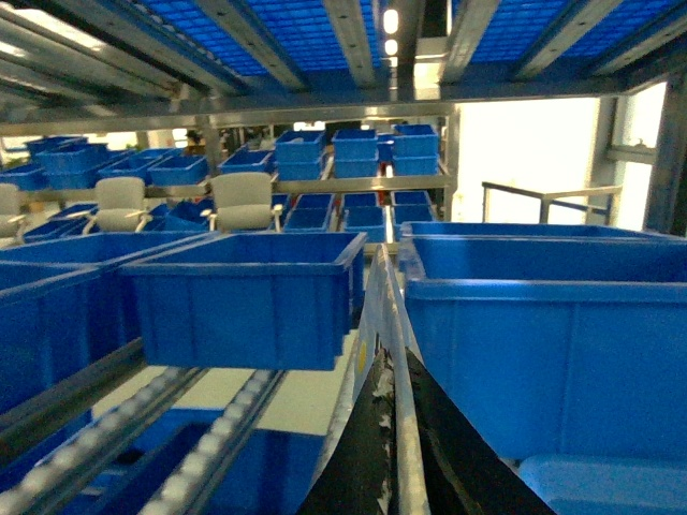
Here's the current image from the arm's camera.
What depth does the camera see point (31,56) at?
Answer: 0.703 metres
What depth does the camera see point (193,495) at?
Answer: 0.419 metres
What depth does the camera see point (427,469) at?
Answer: 0.072 metres
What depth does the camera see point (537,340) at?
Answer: 0.373 metres
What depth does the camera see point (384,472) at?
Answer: 0.063 metres
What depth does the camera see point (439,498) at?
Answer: 0.068 metres
